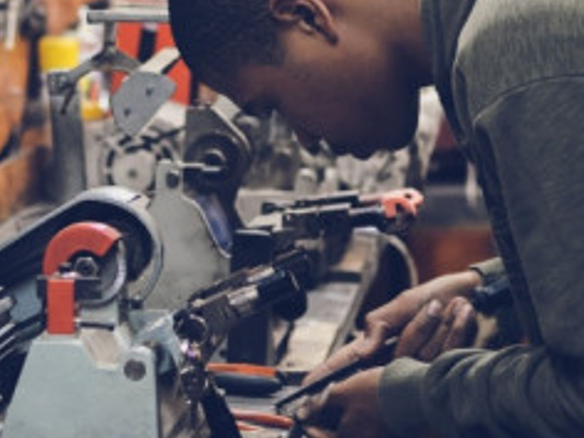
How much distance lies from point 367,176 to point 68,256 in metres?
1.81

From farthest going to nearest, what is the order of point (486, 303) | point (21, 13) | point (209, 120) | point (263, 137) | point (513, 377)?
1. point (21, 13)
2. point (263, 137)
3. point (209, 120)
4. point (486, 303)
5. point (513, 377)

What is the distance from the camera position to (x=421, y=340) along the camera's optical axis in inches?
94.0

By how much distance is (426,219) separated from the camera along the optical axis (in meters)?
4.89

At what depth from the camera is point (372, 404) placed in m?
2.07

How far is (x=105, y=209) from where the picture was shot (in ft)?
7.39

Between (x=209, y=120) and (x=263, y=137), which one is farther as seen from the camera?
(x=263, y=137)

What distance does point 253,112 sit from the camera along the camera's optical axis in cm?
209

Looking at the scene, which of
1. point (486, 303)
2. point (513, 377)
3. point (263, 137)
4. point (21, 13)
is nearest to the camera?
point (513, 377)

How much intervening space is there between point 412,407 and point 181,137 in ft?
4.71

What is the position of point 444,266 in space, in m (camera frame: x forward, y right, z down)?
(4.89, 0.38, 0.12)

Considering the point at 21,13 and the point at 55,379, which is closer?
the point at 55,379

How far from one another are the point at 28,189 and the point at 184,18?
2.36 metres

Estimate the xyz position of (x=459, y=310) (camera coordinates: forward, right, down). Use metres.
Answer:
(2.39, 0.20, 0.11)

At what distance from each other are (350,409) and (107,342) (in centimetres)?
28

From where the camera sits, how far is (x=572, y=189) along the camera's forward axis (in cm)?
165

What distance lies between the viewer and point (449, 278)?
248 centimetres

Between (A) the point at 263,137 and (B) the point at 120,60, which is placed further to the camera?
(A) the point at 263,137

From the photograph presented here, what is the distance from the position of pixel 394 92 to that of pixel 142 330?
41cm

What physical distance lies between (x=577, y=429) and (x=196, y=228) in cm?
123

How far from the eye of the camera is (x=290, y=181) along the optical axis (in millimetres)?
3739

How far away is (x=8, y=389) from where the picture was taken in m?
2.21

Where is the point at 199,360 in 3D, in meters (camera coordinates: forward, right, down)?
(2.25, -0.11, 0.16)
